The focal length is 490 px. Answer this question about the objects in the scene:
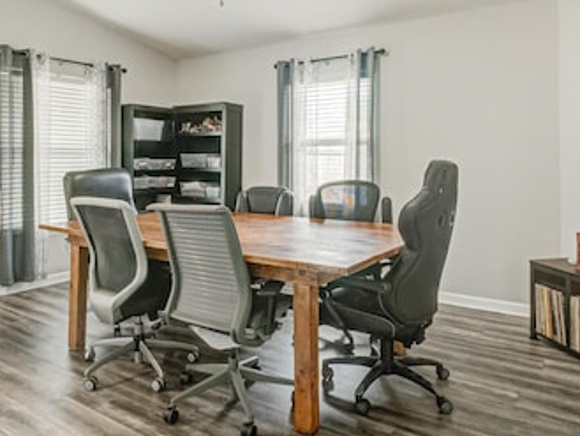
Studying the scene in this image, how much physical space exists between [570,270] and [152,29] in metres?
4.26

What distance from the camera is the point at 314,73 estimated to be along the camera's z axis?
186 inches

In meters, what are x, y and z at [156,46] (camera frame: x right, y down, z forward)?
(-1.57, -2.00, 5.42)

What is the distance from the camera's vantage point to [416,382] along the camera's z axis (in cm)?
264

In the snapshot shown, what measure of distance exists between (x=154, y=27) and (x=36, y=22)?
1.13 metres

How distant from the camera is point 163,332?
341cm

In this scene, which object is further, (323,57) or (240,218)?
(323,57)

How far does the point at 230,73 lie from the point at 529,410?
165 inches

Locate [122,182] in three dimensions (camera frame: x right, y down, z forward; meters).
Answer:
(-1.26, -0.27, 3.56)

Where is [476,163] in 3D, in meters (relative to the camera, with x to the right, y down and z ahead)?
(1.51, -0.47, 4.12)

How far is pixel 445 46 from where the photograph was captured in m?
4.13

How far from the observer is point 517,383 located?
2.88 m

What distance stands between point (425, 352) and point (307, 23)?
2.99m

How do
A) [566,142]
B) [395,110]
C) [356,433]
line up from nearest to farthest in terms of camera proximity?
[356,433], [566,142], [395,110]

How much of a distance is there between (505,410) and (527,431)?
7.4 inches

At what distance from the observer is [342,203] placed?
3734 millimetres

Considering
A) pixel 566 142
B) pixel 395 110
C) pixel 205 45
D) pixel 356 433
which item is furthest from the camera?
pixel 205 45

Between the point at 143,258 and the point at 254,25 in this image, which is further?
the point at 254,25

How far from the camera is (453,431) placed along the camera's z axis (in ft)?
7.75

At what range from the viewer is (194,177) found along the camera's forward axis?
18.2ft

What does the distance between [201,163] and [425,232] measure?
3.51 m

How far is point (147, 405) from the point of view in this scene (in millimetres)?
2499

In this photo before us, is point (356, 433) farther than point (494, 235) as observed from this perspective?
No
